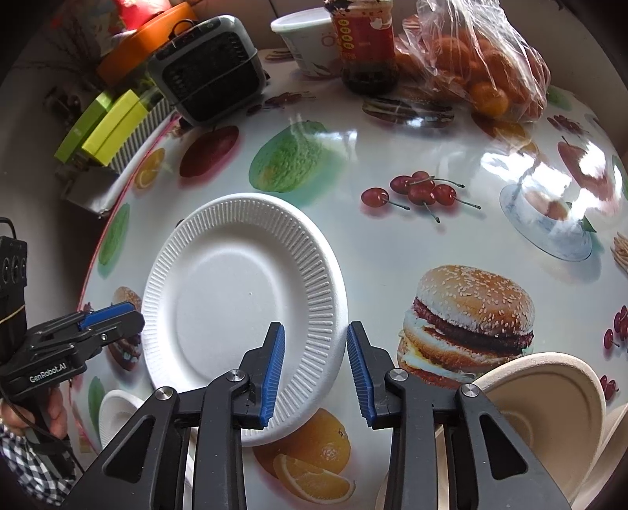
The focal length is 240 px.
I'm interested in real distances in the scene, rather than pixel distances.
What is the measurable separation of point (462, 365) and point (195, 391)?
0.449 feet

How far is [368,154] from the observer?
0.18 metres

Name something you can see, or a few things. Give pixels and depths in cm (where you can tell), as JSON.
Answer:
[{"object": "white cup", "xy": [309, 43]}, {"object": "white ribbed paper plate", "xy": [243, 298], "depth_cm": 15.5}]

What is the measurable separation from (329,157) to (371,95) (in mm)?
105

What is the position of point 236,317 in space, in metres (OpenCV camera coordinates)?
(-0.051, 0.034, 0.153)

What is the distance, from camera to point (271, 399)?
0.252ft

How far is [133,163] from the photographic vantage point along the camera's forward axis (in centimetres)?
33.6

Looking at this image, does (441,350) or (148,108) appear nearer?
(441,350)

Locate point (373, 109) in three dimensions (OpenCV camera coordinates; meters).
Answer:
(0.059, -0.155, 0.196)

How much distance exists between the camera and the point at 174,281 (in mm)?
177

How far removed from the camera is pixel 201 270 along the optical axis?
0.17 metres

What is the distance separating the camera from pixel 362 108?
7.85 inches

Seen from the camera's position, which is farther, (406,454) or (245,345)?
(245,345)

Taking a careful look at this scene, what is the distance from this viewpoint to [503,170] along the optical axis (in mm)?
143

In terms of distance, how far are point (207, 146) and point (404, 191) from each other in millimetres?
228

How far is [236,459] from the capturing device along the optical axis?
0.05 metres

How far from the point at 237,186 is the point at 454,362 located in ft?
0.71

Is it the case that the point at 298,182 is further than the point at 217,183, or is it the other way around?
the point at 217,183
